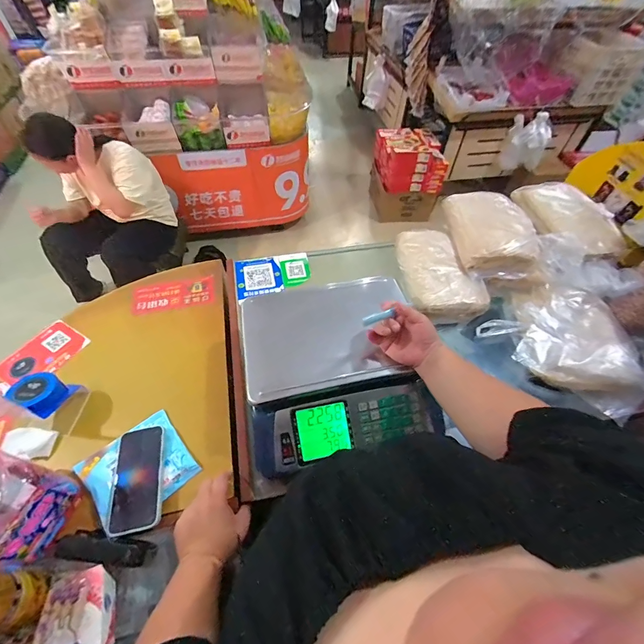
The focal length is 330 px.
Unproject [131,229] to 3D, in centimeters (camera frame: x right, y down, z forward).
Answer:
(-104.5, -50.7, 179.8)

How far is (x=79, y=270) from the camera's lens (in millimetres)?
1749

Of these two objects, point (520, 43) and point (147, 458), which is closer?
point (147, 458)

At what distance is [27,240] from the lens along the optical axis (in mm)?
1820

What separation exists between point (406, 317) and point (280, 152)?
172.0cm

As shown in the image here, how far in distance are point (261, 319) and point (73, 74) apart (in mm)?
1926

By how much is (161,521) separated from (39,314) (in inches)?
70.05

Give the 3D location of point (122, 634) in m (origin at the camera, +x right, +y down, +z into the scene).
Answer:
(-0.333, 0.520, 0.547)

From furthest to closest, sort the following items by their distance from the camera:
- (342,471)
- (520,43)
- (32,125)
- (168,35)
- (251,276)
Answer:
(520,43) > (168,35) > (32,125) > (251,276) > (342,471)

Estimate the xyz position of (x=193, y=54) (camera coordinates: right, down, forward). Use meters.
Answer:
(-0.647, -1.346, 1.648)

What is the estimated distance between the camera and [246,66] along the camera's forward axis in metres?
1.753

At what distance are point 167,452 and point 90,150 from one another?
1394 mm

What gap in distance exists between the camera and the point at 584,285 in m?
0.806

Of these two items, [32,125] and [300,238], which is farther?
[300,238]

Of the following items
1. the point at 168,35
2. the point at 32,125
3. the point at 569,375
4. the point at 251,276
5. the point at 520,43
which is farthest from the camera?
the point at 520,43

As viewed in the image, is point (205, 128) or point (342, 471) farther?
point (205, 128)

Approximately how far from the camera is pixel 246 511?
549 millimetres

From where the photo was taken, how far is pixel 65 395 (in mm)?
616

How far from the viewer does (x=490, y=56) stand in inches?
84.82

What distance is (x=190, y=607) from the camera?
15.57 inches

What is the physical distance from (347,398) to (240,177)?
1.828m

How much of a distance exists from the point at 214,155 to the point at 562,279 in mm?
1808

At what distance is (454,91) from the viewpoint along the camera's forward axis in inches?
86.91
